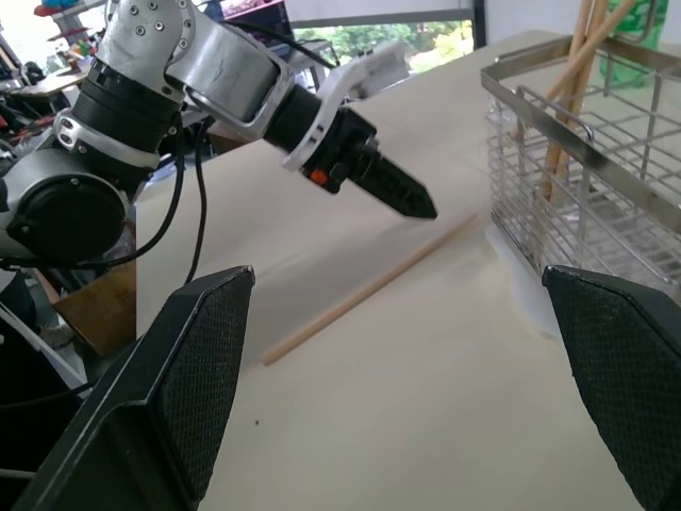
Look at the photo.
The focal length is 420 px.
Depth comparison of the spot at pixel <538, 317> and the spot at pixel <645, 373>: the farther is the spot at pixel <538, 317>.
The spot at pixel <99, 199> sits 10.3 in from the camera.
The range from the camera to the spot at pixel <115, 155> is 10.8 in.
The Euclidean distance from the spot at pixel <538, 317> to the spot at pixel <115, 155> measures 12.0 in.
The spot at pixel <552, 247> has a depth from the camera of 11.0 in.
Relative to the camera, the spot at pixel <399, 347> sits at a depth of 11.8 in.
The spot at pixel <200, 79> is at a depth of 10.3 in.
